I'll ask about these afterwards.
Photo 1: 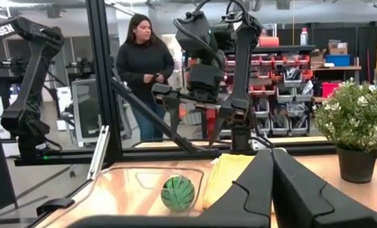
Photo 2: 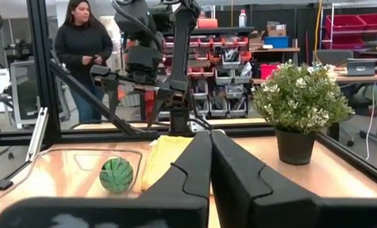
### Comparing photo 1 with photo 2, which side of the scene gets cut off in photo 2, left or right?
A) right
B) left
B

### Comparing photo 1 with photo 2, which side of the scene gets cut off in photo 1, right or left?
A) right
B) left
A

